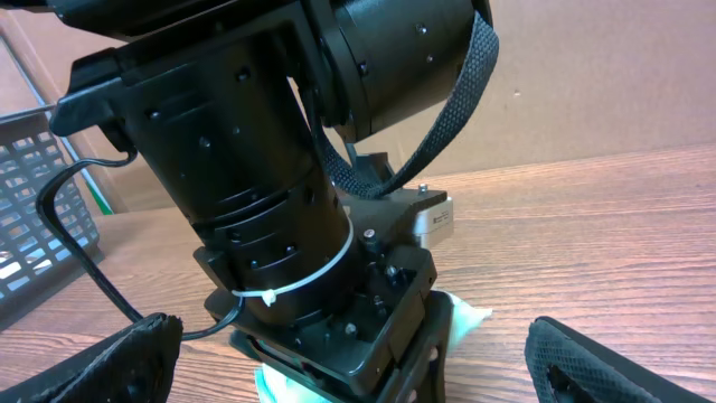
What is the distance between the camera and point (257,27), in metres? 0.105m
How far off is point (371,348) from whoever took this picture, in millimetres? 129mm
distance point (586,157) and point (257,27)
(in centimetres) 57.8cm
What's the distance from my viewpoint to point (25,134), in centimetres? 56.4cm
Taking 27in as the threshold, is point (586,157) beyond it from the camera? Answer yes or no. No
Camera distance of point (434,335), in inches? 6.1in
